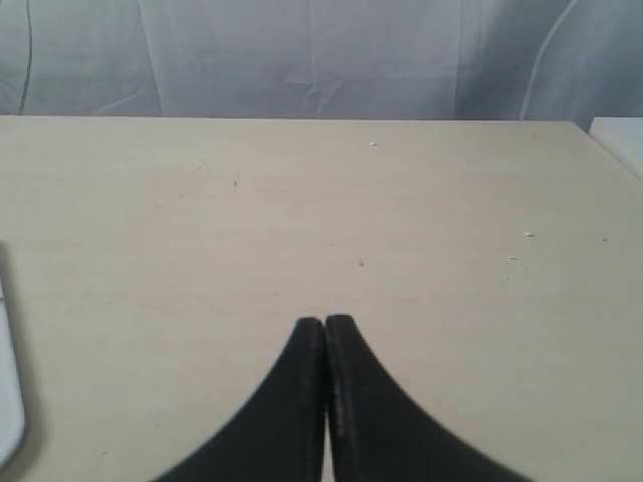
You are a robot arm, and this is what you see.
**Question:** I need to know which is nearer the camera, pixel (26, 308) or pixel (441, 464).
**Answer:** From the camera's viewpoint, the closer of pixel (26, 308) and pixel (441, 464) is pixel (441, 464).

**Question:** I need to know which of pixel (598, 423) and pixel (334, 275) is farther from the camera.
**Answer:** Comparing how far pixel (598, 423) and pixel (334, 275) are from the camera, the farther is pixel (334, 275).

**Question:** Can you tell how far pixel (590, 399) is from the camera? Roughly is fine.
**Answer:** Relative to the camera, pixel (590, 399) sits at a depth of 0.32 meters.

